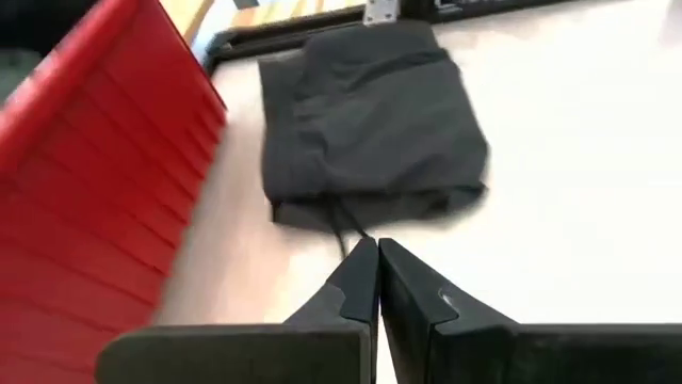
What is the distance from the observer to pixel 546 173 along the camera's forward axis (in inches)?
13.45

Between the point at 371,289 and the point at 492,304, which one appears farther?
the point at 492,304

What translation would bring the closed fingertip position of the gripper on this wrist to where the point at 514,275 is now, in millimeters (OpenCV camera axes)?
(136, 49, 185)

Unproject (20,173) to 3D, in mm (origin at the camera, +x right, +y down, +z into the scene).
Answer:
(-226, -16, 238)

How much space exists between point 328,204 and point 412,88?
0.582ft

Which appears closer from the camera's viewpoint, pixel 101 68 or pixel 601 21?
pixel 101 68

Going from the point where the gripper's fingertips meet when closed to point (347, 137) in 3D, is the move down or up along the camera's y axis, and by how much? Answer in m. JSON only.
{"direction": "up", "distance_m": 0.083}

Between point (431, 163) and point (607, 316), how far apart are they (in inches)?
7.34

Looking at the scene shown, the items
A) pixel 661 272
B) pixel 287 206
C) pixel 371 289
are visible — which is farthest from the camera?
pixel 287 206

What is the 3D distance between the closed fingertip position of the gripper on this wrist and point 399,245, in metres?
0.014

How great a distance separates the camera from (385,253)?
3.60 inches

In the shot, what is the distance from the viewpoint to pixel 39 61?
0.442 meters

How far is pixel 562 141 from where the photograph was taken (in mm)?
358

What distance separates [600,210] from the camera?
1.002ft

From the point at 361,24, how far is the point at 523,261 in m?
0.472

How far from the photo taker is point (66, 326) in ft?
0.865

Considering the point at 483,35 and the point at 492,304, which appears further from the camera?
the point at 483,35

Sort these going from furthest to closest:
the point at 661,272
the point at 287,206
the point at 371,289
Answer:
the point at 287,206, the point at 661,272, the point at 371,289

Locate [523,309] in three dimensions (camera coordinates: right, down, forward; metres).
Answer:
(0.145, 0.092, 0.276)

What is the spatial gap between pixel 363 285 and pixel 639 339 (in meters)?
0.046

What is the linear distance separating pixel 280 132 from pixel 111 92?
16.7 cm

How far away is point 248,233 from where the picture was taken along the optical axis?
1.310 ft

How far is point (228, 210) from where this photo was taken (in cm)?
42.7

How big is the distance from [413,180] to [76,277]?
303 millimetres

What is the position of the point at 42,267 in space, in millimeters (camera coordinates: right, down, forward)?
(-220, 52, 249)

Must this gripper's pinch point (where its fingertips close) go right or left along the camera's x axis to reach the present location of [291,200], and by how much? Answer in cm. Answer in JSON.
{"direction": "left", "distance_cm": 6.6}

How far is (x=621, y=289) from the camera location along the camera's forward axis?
0.871 ft
